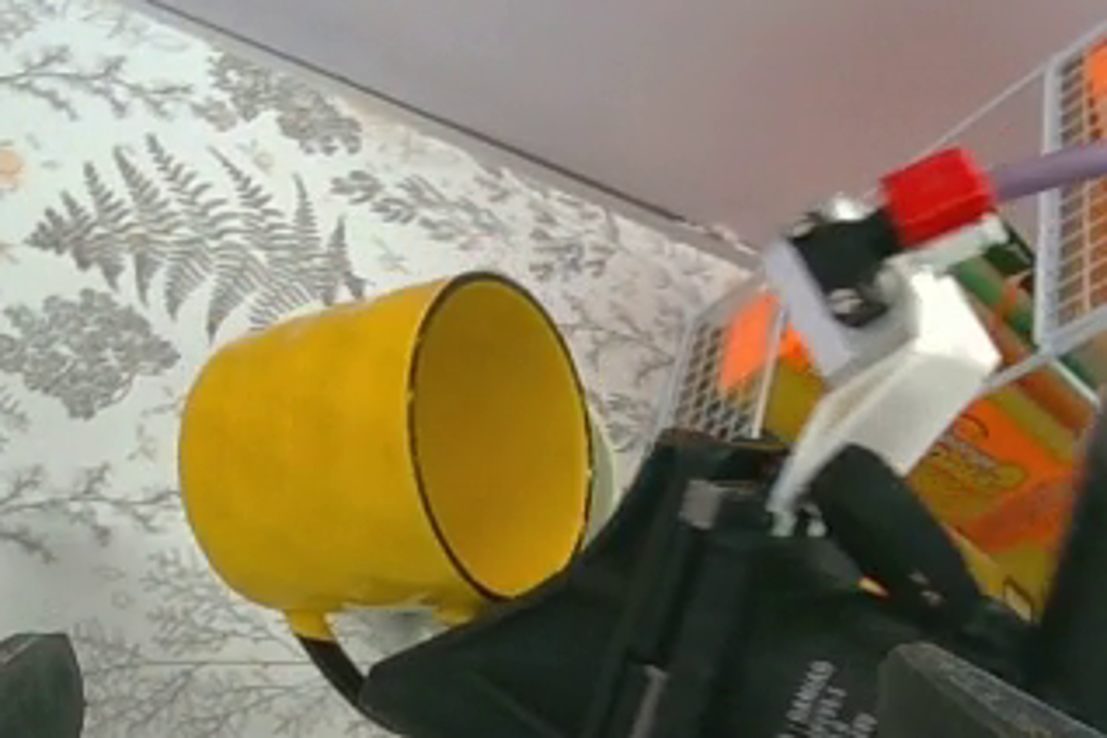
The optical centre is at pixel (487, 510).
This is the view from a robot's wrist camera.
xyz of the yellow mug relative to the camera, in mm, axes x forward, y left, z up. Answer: (325, 24, 13)
